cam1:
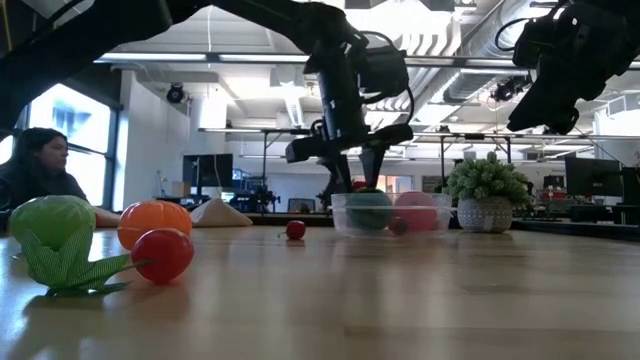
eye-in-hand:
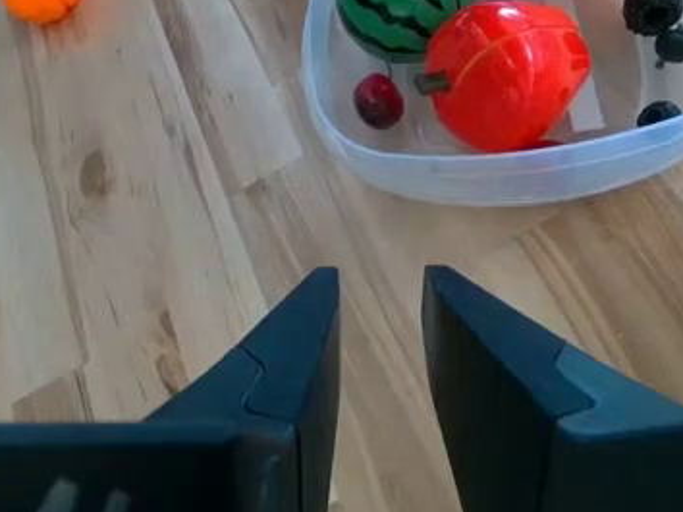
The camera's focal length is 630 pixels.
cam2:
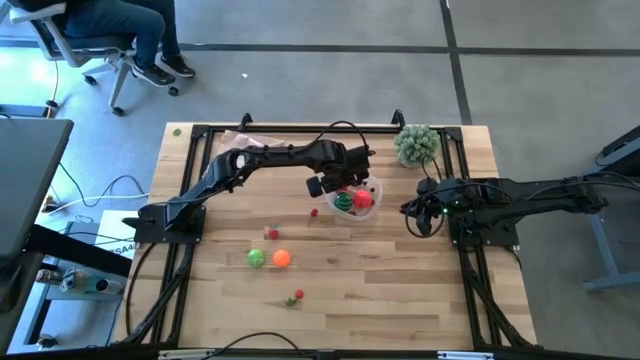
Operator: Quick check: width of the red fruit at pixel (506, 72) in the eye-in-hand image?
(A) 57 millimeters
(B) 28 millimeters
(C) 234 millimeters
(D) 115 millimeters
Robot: (A)
